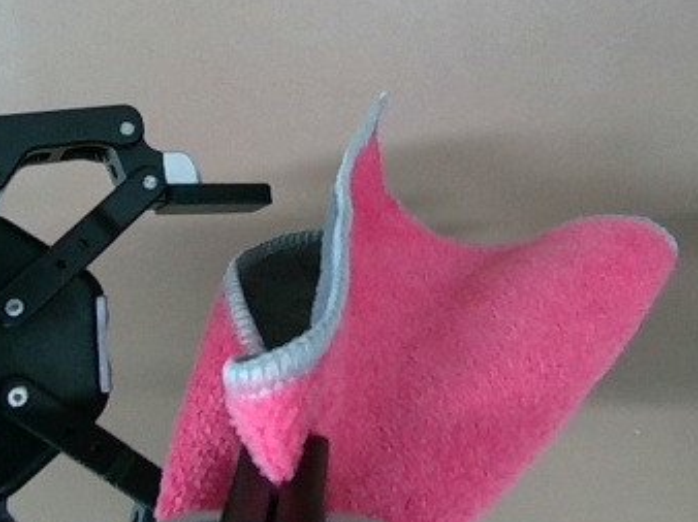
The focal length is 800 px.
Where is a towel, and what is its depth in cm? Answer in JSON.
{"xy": [440, 355], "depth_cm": 19.2}
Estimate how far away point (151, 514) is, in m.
0.247
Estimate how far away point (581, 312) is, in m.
0.210
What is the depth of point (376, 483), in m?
0.165
